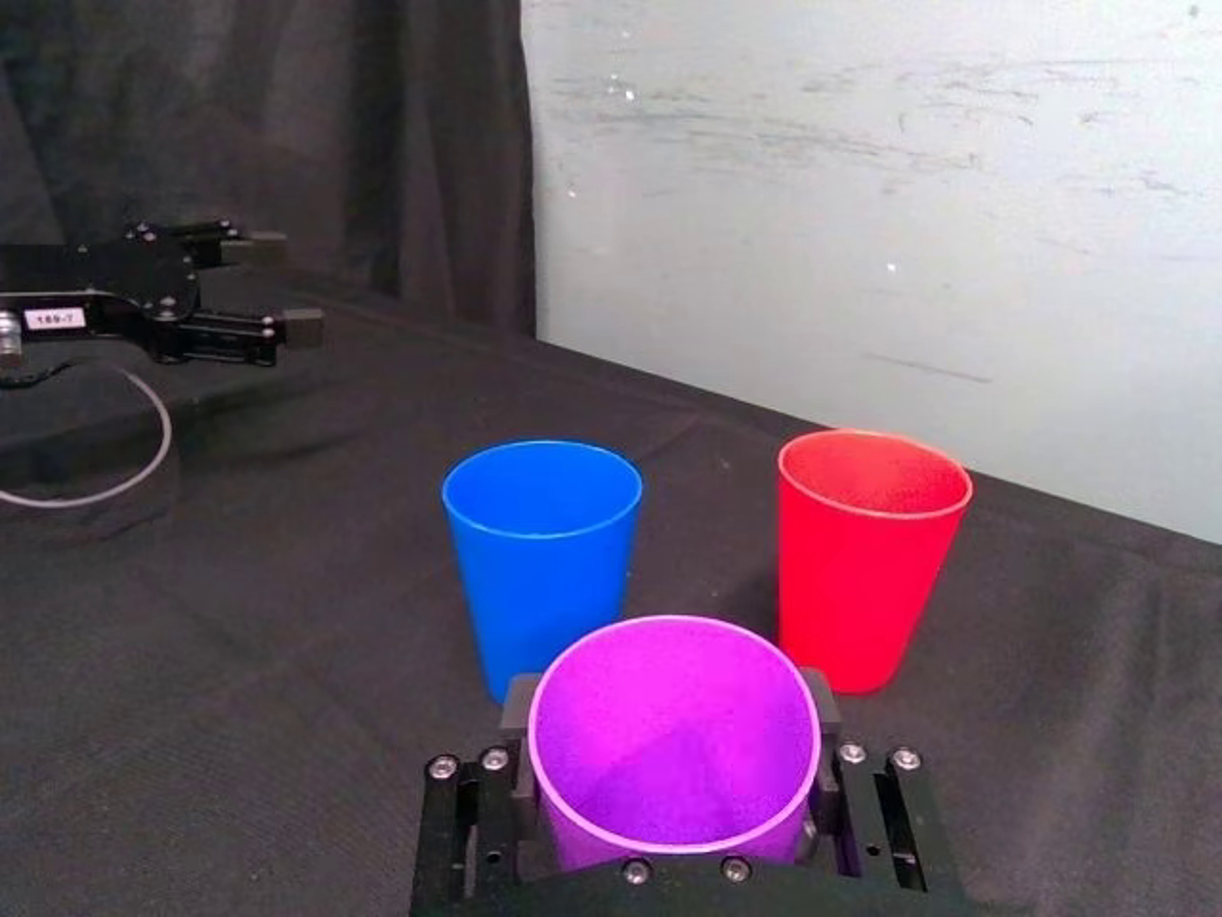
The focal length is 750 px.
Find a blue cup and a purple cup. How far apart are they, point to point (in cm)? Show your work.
Blue cup: at (541, 511), depth ~ 27.6 cm
Purple cup: at (673, 726), depth ~ 18.6 cm
Difference in the image plane ~ 6.4 cm
Depth difference = 27.6 - 18.6 = 9.0 cm
Straight-line distance = sqrt(difference in the image plane**2 + depth difference**2) = sqrt(6.4**2 + 9.0**2) = 11.0 cm
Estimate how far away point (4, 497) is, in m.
0.367
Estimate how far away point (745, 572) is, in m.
0.342
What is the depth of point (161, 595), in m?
0.315
